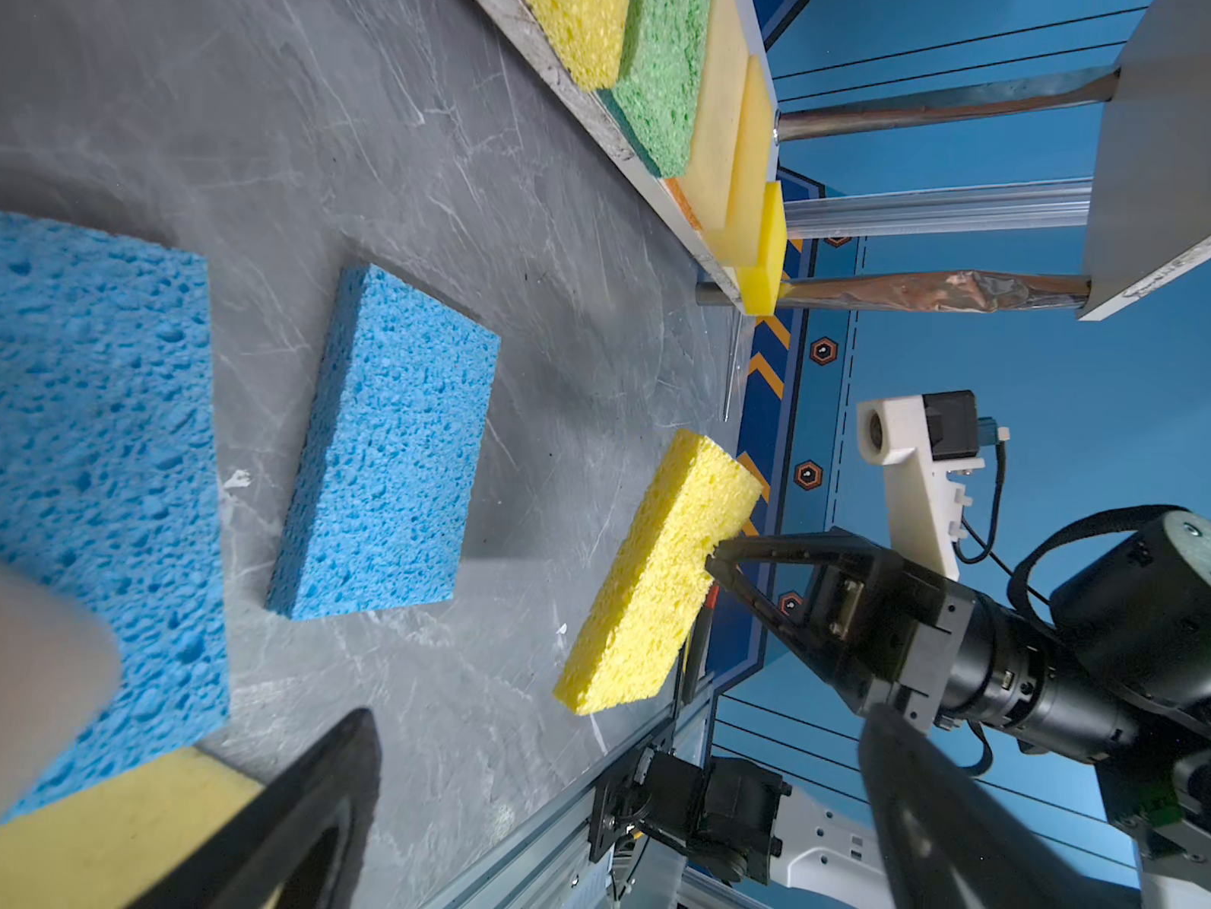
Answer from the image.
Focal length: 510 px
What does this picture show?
A black robot arm is working with a yellow sponge over a scratched grey table, with blue sponges nearby, more sponges on a shelf, and a blue wall behind.
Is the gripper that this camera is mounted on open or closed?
It is open, with its two blurry dark fingers spread well apart.
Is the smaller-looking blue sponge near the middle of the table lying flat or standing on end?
Lying flat
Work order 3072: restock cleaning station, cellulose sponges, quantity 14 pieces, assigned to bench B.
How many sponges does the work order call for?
14 pieces
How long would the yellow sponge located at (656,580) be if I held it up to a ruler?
Somewhere around 121 mm.
